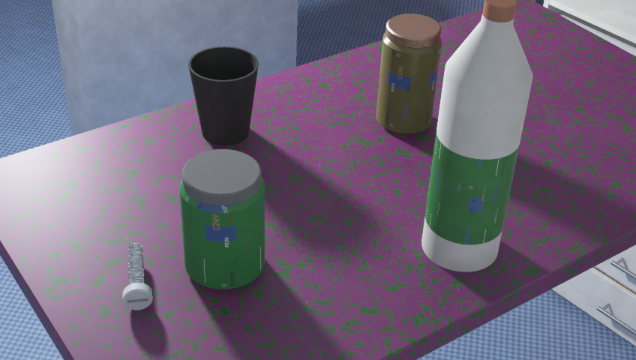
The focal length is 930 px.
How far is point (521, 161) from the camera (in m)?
1.220
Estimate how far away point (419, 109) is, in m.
1.232
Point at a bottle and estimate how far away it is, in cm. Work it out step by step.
Pixel: (477, 142)
Edges: (437, 126), (519, 142)
Apparent size = sqrt((519 - 437)^2 + (142 - 126)^2) = 84 px
Actual size ≈ 8.5 cm
Depth = focal length * actual size / apparent size = 930 * 8.5 / 84 = 94.1 cm
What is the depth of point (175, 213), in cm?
110.9
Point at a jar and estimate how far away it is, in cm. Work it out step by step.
Pixel: (409, 73)
Edges: (400, 133), (415, 14)
Apparent size = sqrt((415 - 400)^2 + (133 - 14)^2) = 120 px
Actual size ≈ 15.8 cm
Depth = focal length * actual size / apparent size = 930 * 15.8 / 120 = 122.5 cm
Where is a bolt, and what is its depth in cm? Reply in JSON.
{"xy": [137, 286], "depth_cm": 96.3}
